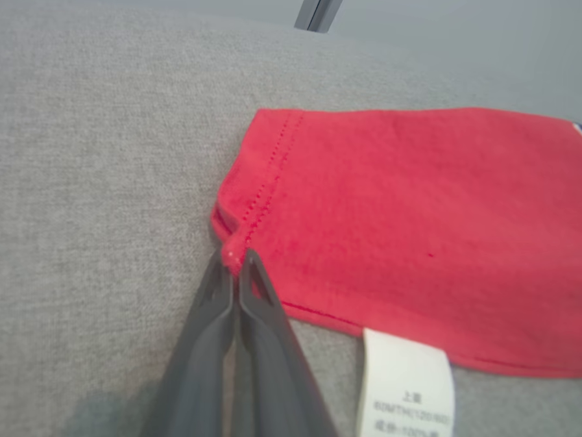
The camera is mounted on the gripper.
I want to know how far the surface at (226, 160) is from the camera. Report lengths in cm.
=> 12.7 cm, roughly.
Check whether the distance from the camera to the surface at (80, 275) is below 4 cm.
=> no
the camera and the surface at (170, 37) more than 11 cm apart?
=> yes
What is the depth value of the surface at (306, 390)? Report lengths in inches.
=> About 2.3 in from the camera.
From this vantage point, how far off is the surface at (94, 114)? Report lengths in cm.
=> Somewhere near 11.6 cm.
